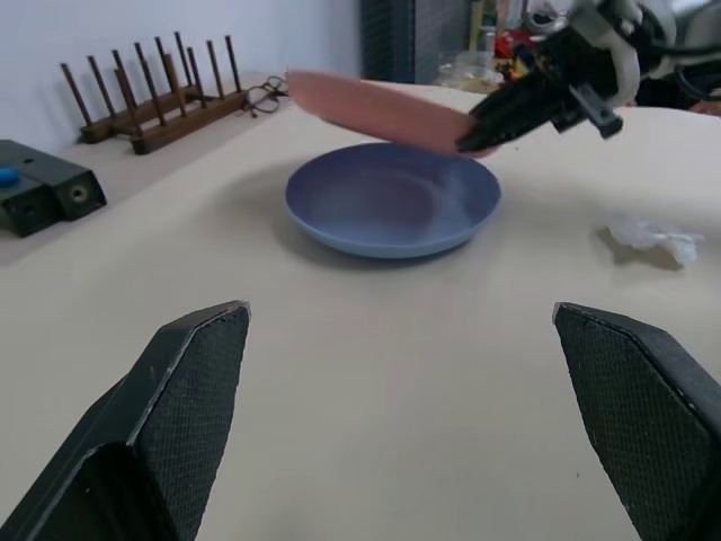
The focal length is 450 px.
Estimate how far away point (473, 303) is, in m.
0.295
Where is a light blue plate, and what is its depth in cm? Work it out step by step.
Location: (432, 207)
Opposite edges: (286, 196), (496, 206)
Size in the image = √((496 − 286)² + (206 − 196)²) = 210 px
Real size ≈ 17.2 cm
Depth = focal length × real size / size in the image = 450 × 17.2 / 210 = 36.9 cm
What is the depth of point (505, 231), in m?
0.359
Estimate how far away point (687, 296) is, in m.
0.294
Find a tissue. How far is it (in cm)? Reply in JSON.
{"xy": [639, 233], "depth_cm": 33.0}
